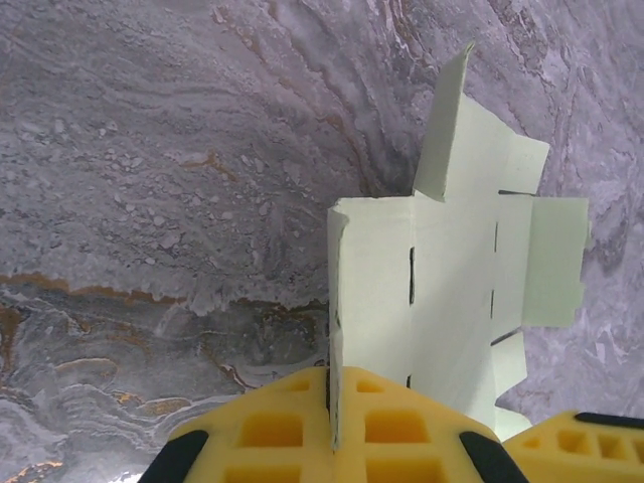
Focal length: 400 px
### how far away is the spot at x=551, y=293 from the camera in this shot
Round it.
10 in

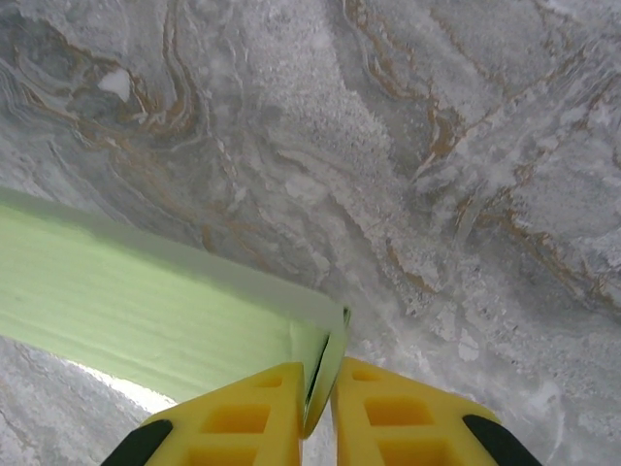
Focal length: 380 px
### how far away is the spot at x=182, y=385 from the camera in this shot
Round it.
5 in

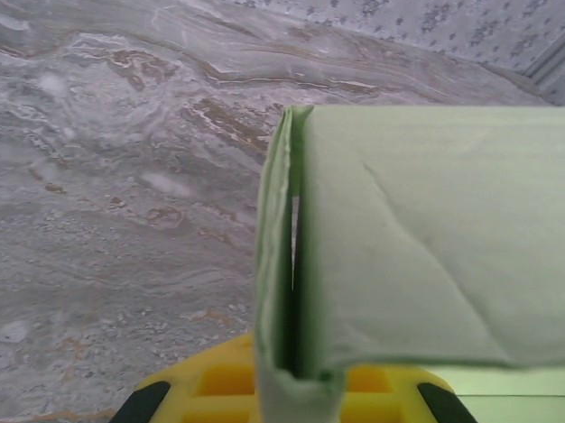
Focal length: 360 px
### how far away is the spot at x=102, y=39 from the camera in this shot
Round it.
12 in

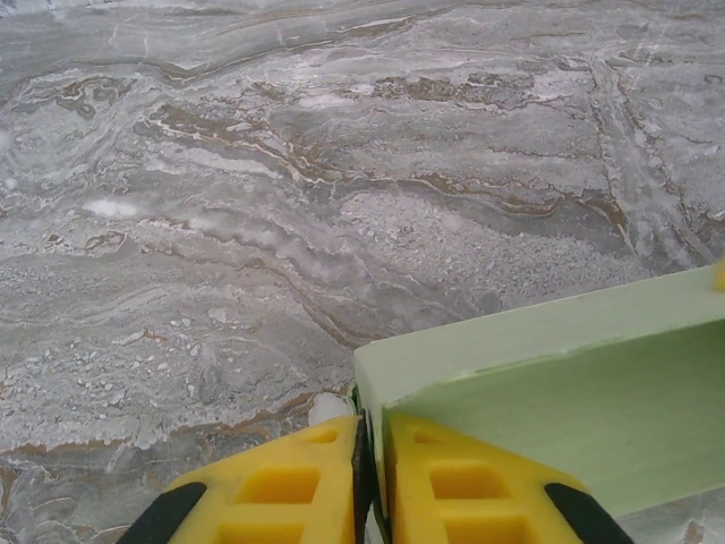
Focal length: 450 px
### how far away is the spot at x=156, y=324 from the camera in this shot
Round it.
9 in

